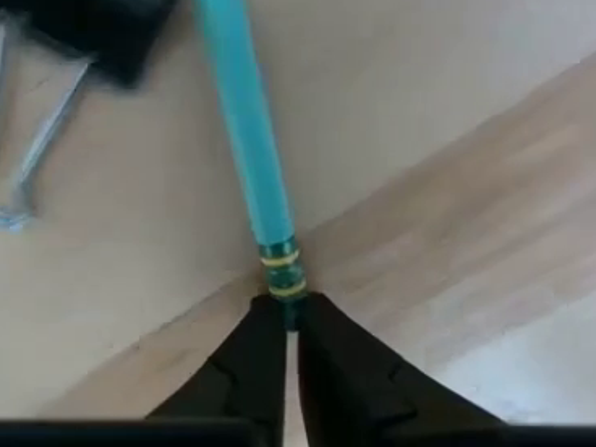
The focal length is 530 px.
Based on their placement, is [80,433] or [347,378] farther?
[347,378]

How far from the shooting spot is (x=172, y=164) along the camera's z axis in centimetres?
10.1

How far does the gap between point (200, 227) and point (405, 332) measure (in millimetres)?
53

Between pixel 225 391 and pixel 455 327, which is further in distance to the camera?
pixel 455 327

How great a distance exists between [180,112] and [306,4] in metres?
0.030

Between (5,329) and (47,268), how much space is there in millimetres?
19

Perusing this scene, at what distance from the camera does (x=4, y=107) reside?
9.2 cm

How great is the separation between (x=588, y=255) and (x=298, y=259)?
0.064 m

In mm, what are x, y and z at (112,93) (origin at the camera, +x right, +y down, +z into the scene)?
(-34, -24, 94)

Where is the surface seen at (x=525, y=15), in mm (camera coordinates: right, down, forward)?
(41, -37, 99)

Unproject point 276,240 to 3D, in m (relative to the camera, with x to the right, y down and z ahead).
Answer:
(-0.004, 0.003, 0.101)

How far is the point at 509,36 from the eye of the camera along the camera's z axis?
10.0 centimetres

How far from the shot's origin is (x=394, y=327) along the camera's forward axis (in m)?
0.121

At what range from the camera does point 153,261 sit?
0.108m

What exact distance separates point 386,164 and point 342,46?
24 mm

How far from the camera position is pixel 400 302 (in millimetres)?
119

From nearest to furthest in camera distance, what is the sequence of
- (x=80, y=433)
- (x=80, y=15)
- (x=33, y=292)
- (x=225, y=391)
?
(x=80, y=433)
(x=225, y=391)
(x=80, y=15)
(x=33, y=292)

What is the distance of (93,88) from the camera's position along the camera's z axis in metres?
0.093

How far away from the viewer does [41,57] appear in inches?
3.54

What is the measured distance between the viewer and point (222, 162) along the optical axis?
0.334 ft

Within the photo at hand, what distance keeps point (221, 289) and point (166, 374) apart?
0.086ft

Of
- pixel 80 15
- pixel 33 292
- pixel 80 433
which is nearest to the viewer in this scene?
pixel 80 433
